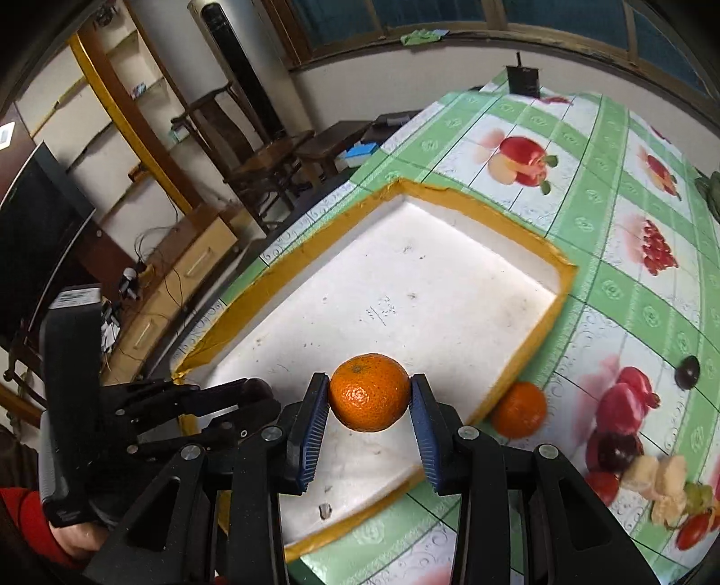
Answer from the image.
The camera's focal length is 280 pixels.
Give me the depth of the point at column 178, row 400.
Looks like 15.4 cm.
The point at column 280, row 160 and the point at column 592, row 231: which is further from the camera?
The point at column 280, row 160 lies farther out.
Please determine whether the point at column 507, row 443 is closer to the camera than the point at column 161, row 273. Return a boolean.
true
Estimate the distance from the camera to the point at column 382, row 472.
It's 15.9 cm away.
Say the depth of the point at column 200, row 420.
Somewhere near 20.8 cm.
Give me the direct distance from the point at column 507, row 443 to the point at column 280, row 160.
They're about 143.7 cm apart.
